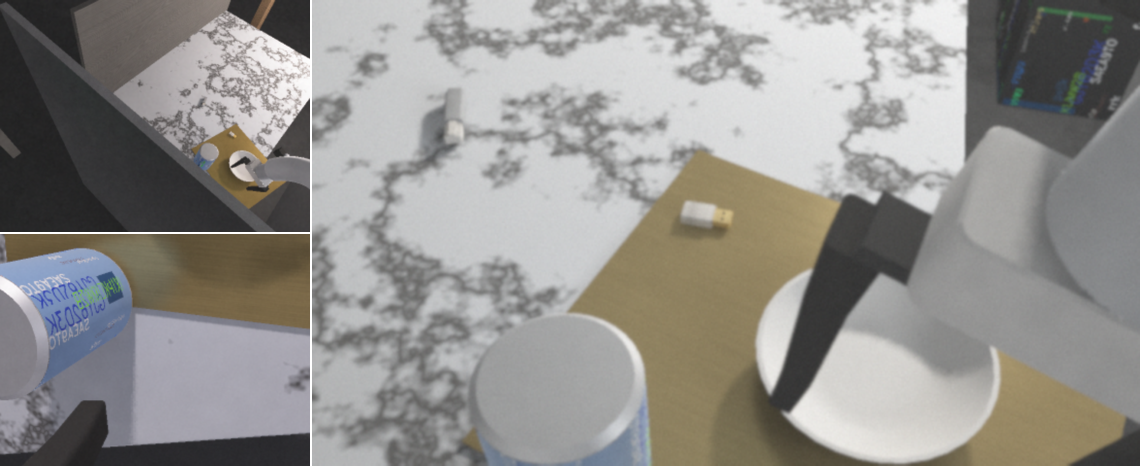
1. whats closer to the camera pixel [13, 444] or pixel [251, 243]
That would be pixel [251, 243].
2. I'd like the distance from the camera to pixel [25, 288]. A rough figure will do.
I'd estimate 228 mm.
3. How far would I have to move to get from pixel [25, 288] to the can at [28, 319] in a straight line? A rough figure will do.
They're about 17 mm apart.
